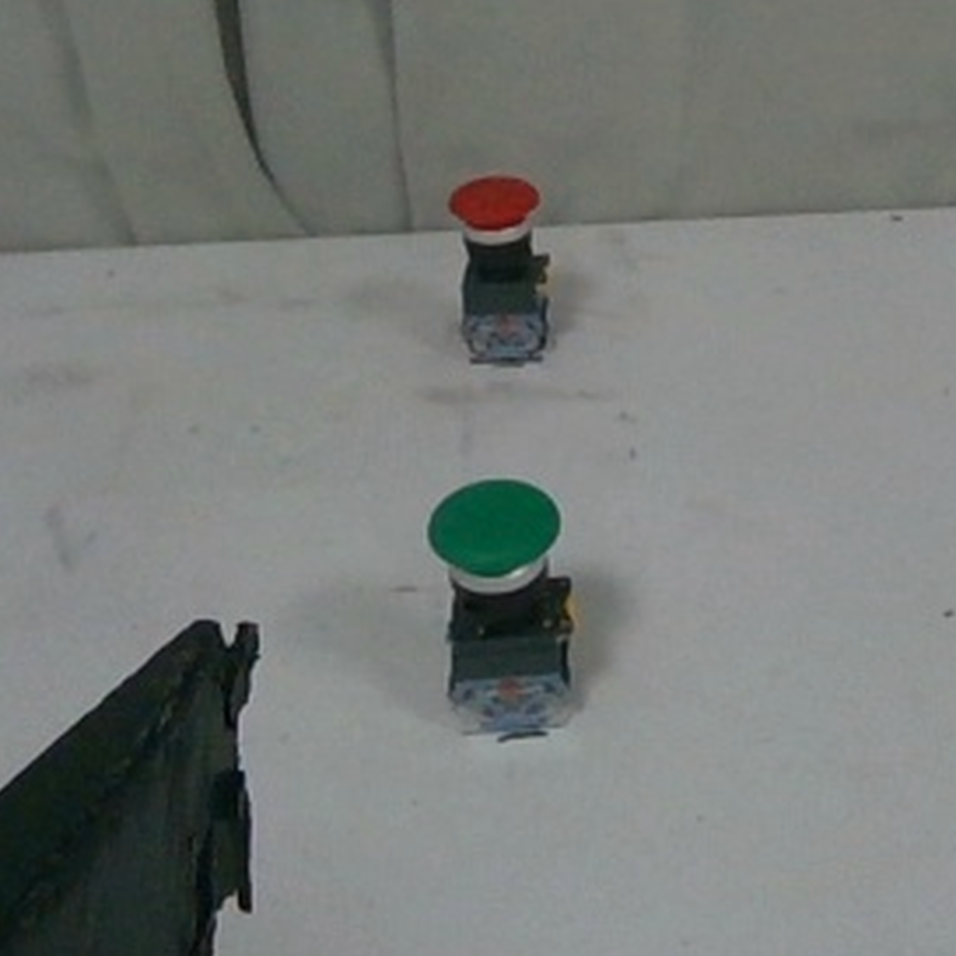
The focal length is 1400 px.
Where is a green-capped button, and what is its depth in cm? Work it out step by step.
Position in the image: (495, 527)
Edges: (428, 528), (558, 528)
Apparent size = 558 − 428 = 130 px
Actual size ≈ 3.8 cm
Depth = focal length × actual size / apparent size = 1400 × 3.8 / 130 = 40.9 cm
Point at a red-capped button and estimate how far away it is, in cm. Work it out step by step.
Position in the image: (495, 201)
Edges: (449, 204), (537, 204)
Apparent size = 537 − 449 = 88 px
Actual size ≈ 3.7 cm
Depth = focal length × actual size / apparent size = 1400 × 3.7 / 88 = 58.9 cm
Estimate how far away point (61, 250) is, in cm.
71.7
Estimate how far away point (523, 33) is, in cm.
65.0
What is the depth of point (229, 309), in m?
0.661
